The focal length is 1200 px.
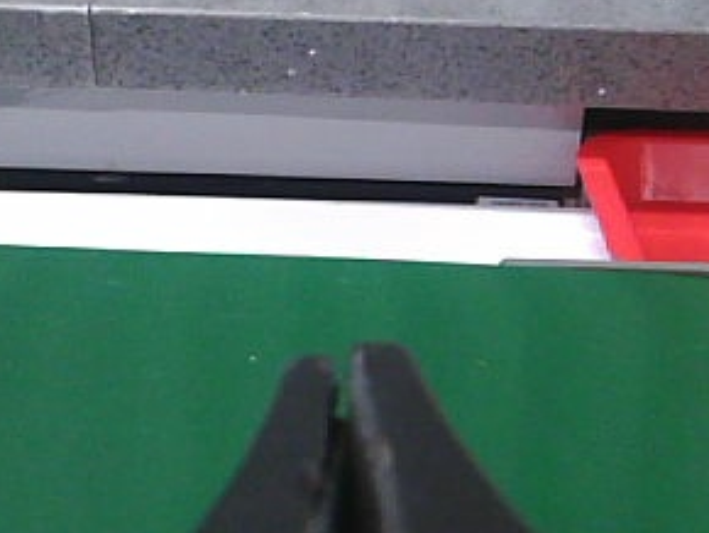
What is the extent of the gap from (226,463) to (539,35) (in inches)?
11.10

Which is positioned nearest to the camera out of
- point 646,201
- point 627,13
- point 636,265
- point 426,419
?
point 426,419

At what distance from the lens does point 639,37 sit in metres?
0.513

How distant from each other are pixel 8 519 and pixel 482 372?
5.07 inches

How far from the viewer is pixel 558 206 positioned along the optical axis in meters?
0.574

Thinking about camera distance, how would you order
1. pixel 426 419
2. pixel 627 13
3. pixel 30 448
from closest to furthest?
1. pixel 426 419
2. pixel 30 448
3. pixel 627 13

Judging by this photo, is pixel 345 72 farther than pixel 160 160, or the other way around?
pixel 160 160

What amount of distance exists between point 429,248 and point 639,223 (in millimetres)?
98

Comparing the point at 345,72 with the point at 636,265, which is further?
the point at 345,72

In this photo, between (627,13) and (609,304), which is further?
(627,13)

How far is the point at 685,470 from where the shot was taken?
306mm

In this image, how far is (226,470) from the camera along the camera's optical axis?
0.301 metres

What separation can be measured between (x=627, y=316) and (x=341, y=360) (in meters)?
0.088

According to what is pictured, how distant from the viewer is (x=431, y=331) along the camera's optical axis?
0.353 metres

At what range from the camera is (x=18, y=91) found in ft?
1.806

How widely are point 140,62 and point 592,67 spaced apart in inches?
7.88

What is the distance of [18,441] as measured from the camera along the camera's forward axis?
0.308 metres

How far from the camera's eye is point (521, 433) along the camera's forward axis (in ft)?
1.038

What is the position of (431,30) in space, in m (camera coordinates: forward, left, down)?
(0.517, -0.034, -0.102)

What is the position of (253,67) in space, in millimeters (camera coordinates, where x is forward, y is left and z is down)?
(529, 45, -88)

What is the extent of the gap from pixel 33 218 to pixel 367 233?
15.4cm

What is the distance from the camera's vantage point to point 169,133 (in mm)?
565

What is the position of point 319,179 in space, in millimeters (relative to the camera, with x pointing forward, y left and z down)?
(581, 17, -42)
